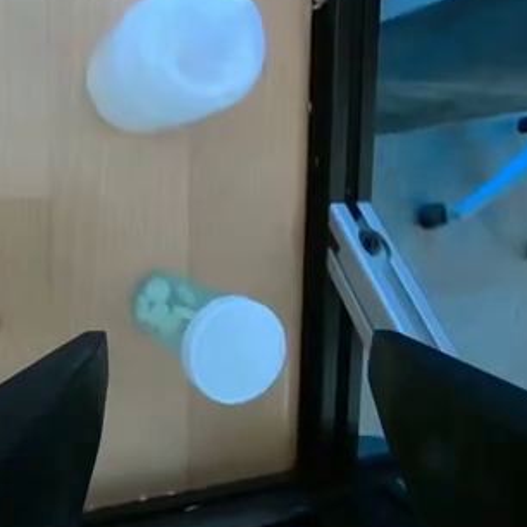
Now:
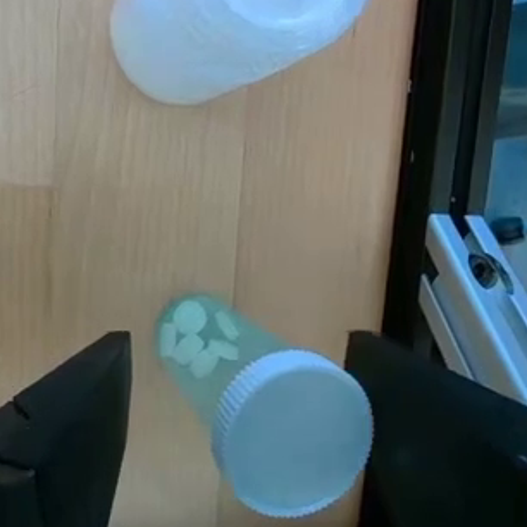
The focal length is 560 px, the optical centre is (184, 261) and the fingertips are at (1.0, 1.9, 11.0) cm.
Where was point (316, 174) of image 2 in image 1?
[244, 178]
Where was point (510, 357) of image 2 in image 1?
[391, 308]
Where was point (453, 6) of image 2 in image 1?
[335, 48]
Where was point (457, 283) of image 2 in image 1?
[351, 253]
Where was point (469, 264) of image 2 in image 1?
[359, 238]
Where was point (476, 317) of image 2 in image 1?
[366, 278]
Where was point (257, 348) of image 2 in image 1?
[205, 302]
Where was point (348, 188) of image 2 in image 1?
[269, 188]
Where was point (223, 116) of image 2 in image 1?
[172, 139]
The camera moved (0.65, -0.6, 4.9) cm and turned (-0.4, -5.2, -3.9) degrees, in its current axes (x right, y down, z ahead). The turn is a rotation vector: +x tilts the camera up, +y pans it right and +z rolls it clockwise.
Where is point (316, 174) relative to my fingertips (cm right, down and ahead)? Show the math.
In image 1: (244, 178)
Lens distortion: small
Corrected for the turn = (244, 178) rotated by (0.4, 5.2, 3.9) degrees = (302, 179)
Parallax in x = 302 - 316 = -14 px
Pixels from centre = 302 - 184 = 118 px
Depth = (focal length * move right - pixels from centre * move ahead) / parallax = (560 * 0.65 - 118 * 4.9) / (-14) = (364 - 578.2) / (-14) = -214.2 / (-14) = 15.3 cm
Right of the camera = (x - centre x) * depth / focal length = (316 - 184) * 15.3 / 560 = 3.6 cm
Down from the camera = (y - centre y) * depth / focal length = (174 - 261) * 15.3 / 560 = -2.4 cm
Offset = (right, down, depth) - fingertips = (3.6, -2.4, 15.3) - (1.0, 1.9, 11.0) = (2.6, -4.3, 4.3) cm
Between the fingers? no
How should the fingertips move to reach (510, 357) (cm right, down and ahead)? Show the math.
In image 1: (391, 308)
Lens distortion: small
Corrected for the turn = (391, 308) rotated by (0.4, 5.2, 3.9) degrees = (447, 322)
Parallax in x = 447 - 510 = -63 px
Pixels from centre = 447 - 184 = 263 px
Depth = (focal length * move right - pixels from centre * move ahead) / parallax = (560 * 0.65 - 263 * 4.9) / (-63) = (364 - 1288.7) / (-63) = -924.7 / (-63) = 14.7 cm
Right of the camera = (x - centre x) * depth / focal length = (510 - 184) * 14.7 / 560 = 8.6 cm
Down from the camera = (y - centre y) * depth / focal length = (357 - 261) * 14.7 / 560 = 2.5 cm
Offset = (right, down, depth) - fingertips = (8.6, 2.5, 14.7) - (1.0, 1.9, 11.0) = (7.6, 0.6, 3.7) cm
Between the fingers? no
